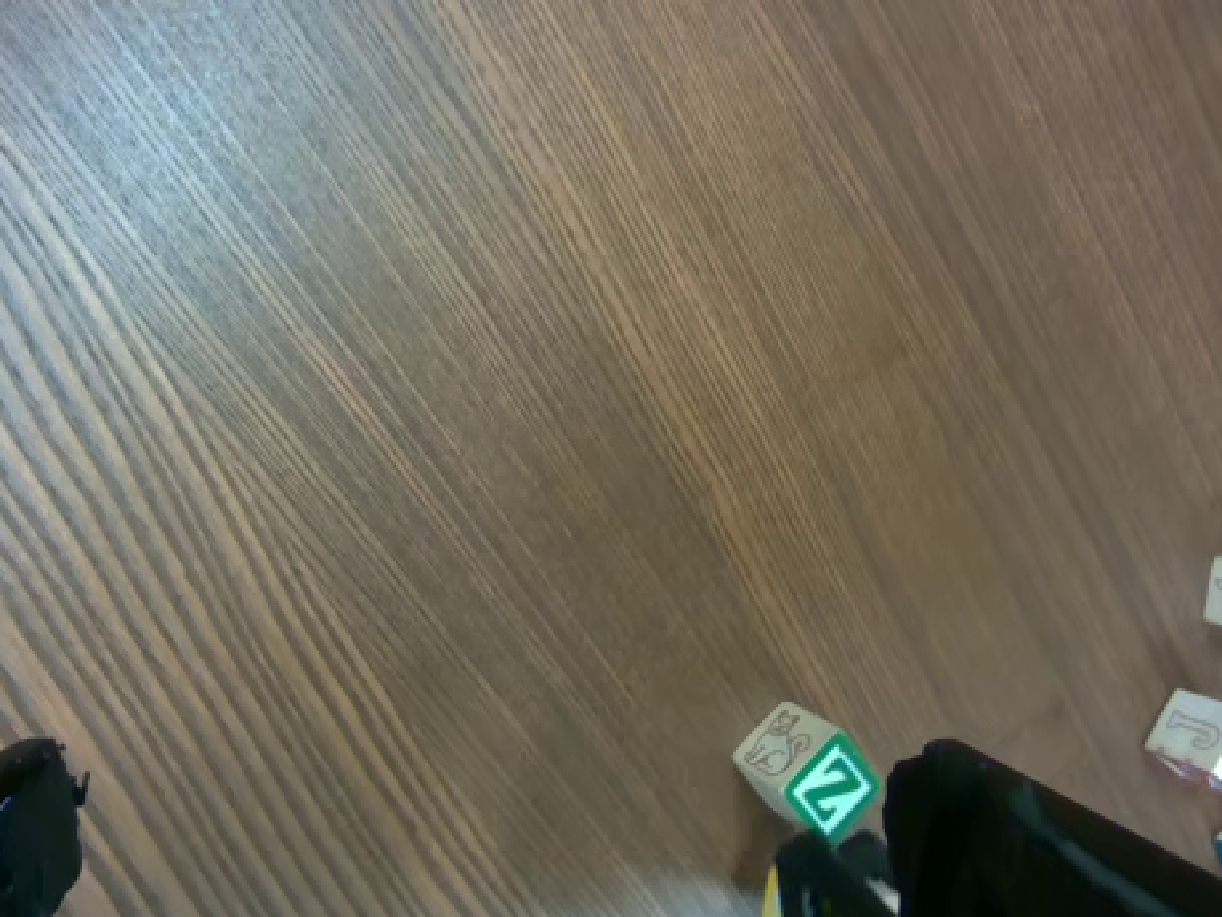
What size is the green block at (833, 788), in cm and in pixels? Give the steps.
Actual size ≈ 3.0 cm
Endpoints: (803, 819), (865, 757)
Apparent size = sqrt((865 - 803)^2 + (819 - 757)^2) = 88 px
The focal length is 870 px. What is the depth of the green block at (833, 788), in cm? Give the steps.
Depth = focal length * actual size / apparent size = 870 * 3.0 / 88 = 29.7 cm
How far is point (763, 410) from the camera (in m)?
0.30
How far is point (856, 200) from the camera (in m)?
0.30
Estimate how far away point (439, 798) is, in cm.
27.8
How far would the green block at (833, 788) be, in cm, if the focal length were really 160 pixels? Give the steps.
Depth = focal length * actual size / apparent size = 160 * 3.0 / 88 = 5.5 cm
